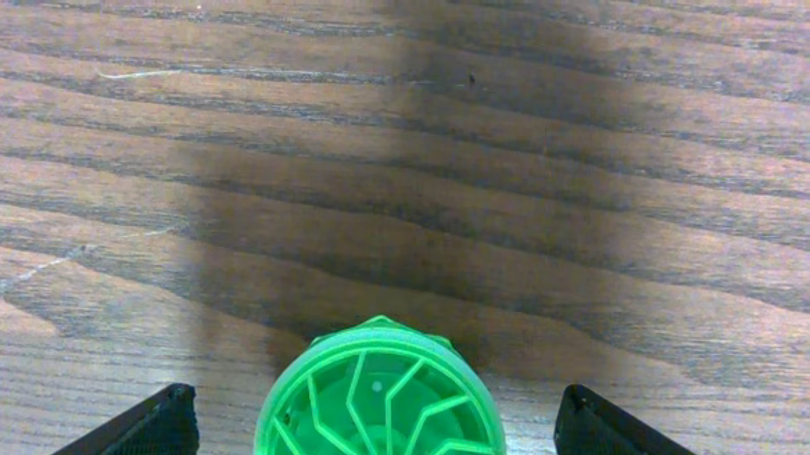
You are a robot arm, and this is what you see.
Query: From where this photo was taken, how far away is the round green spoked toy located at (380, 433)?
Result: 84 millimetres
